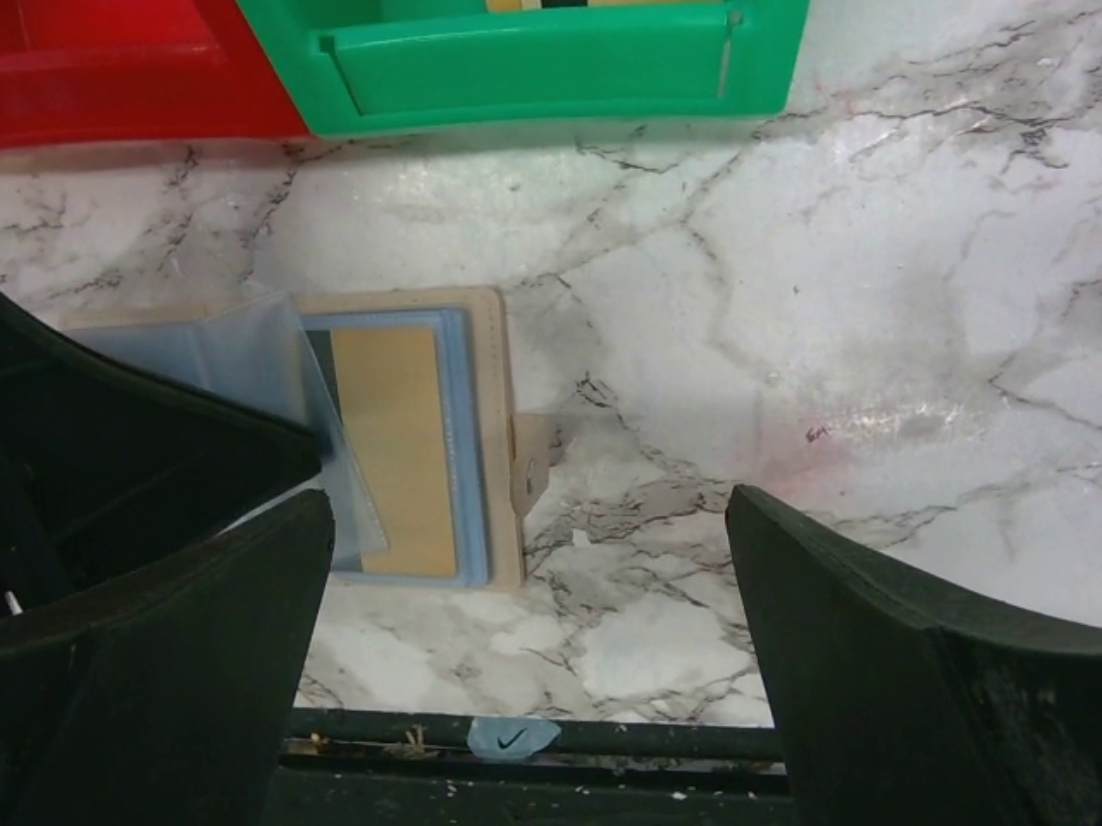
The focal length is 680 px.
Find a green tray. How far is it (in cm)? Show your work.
Position in the image: (365, 67)
Edges: (276, 68), (792, 68)
Apparent span = 792 − 276 = 516 px
True span ≈ 11.8 cm
Depth = focal length × true span ÷ apparent span = 680 × 11.8 ÷ 516 = 15.6 cm
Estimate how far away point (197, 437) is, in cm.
18.8
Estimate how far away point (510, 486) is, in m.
0.225
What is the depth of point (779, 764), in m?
0.245
